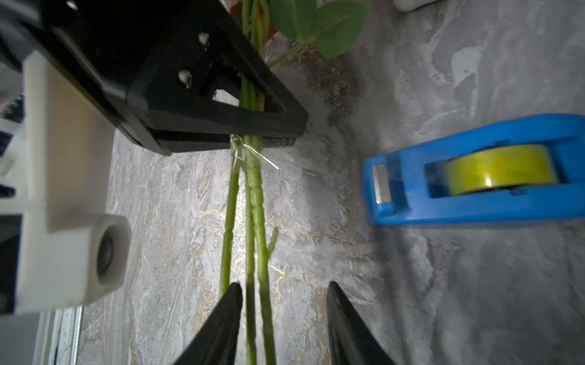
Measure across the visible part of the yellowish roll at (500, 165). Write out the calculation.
Actual size ≈ 1.9 cm
Edges: (498, 147), (503, 187)
Apparent size = sqrt((503 - 498)^2 + (187 - 147)^2) = 40 px
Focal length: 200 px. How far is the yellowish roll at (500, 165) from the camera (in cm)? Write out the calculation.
Distance from the camera = focal length * actual size / apparent size = 200 * 1.9 / 40 = 9.5 cm
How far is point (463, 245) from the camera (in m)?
0.147
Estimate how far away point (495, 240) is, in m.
0.142
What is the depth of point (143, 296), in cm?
24.0
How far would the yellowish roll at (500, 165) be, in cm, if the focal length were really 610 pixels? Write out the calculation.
Distance from the camera = focal length * actual size / apparent size = 610 * 1.9 / 40 = 29.0 cm
